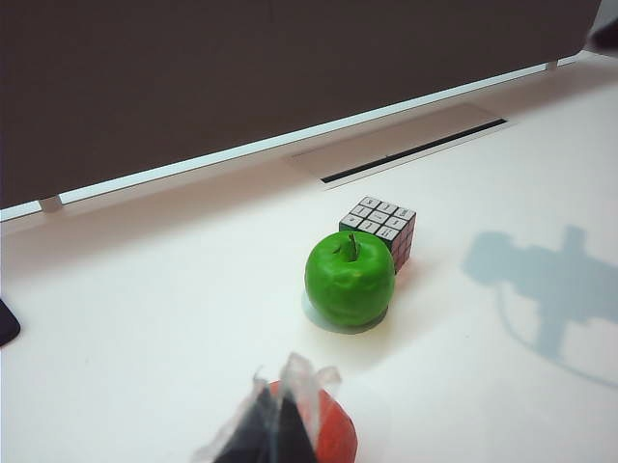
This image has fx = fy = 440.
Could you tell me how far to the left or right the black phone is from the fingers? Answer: 26.2cm left
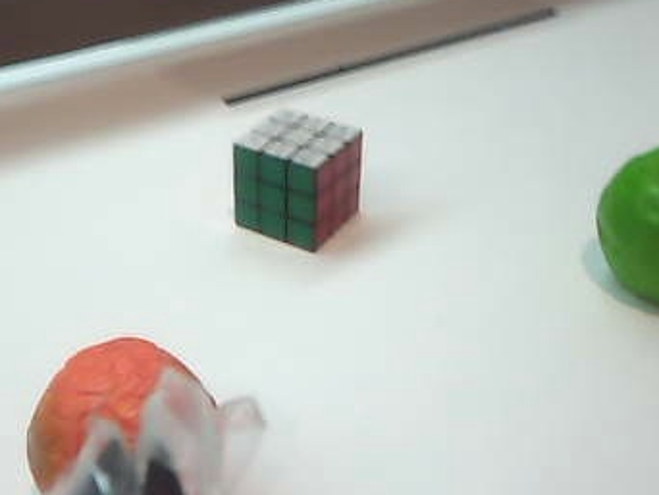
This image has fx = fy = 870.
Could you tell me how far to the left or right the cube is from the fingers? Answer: 5.1cm right
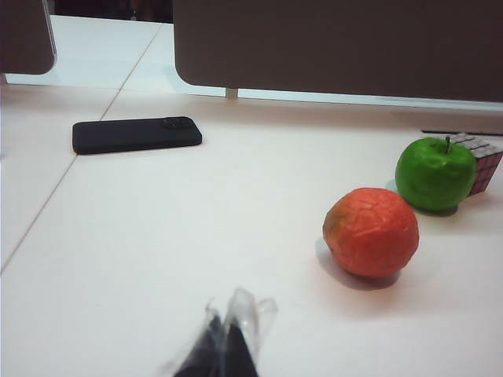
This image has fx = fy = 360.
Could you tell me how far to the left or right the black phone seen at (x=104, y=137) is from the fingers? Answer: 19.4cm left
